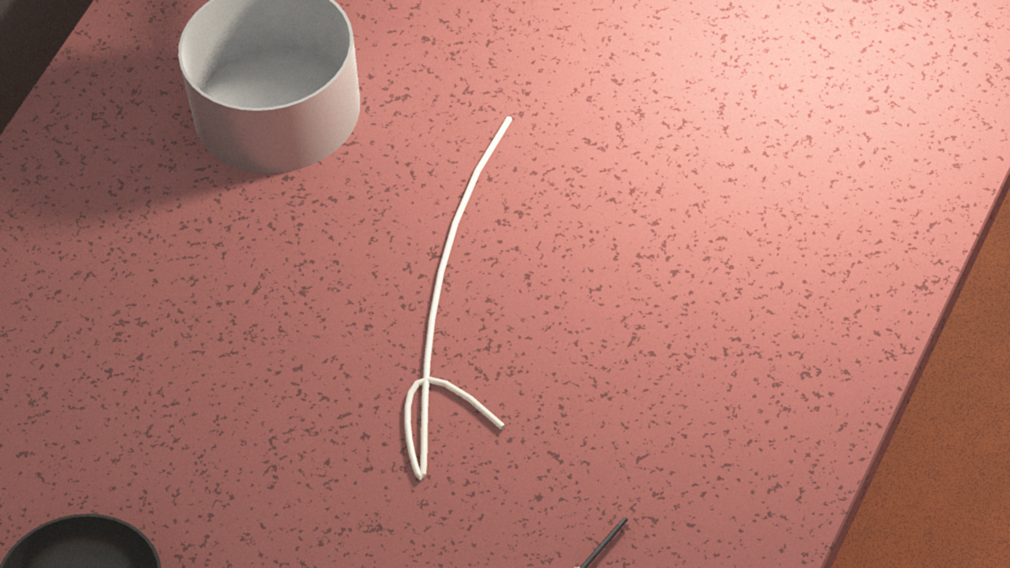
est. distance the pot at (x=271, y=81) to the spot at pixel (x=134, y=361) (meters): 0.4
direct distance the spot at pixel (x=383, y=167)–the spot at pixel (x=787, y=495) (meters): 0.6
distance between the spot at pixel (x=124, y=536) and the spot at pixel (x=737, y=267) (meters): 0.6
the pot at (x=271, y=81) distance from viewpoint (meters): 3.7
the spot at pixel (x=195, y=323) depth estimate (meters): 3.5
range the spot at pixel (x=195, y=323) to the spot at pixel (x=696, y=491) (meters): 0.5
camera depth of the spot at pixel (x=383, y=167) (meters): 3.6
